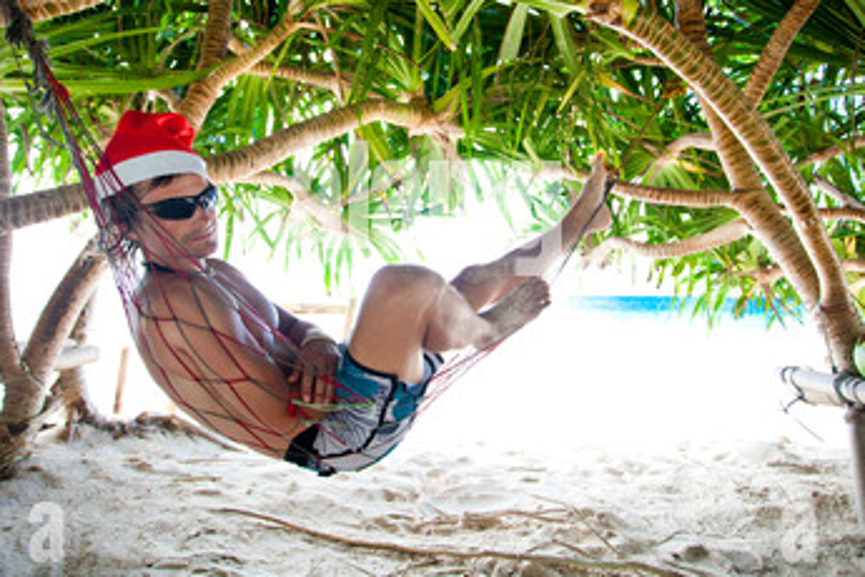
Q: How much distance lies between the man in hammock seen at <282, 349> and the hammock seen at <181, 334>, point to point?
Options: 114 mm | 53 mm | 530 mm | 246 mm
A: 246 mm
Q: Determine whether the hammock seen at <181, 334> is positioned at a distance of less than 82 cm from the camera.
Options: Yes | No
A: No
